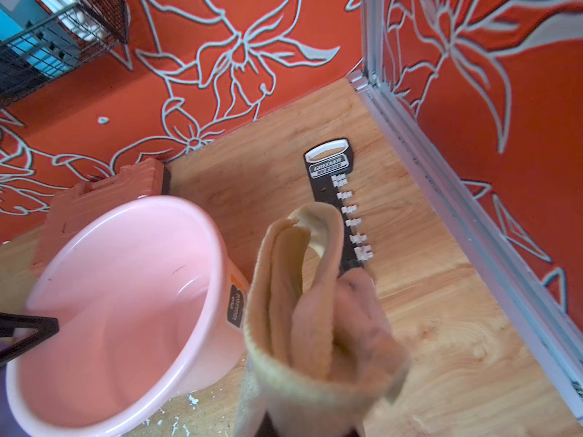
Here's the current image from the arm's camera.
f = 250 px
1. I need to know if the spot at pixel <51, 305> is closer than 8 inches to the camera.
No
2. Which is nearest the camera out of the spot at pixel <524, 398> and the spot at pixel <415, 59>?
spot at pixel <524, 398>
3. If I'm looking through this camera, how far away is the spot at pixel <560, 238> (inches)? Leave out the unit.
11.0
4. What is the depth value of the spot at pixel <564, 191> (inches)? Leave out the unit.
10.0
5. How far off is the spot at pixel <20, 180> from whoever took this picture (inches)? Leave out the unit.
23.3
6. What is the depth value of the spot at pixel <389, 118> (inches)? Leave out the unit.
19.9
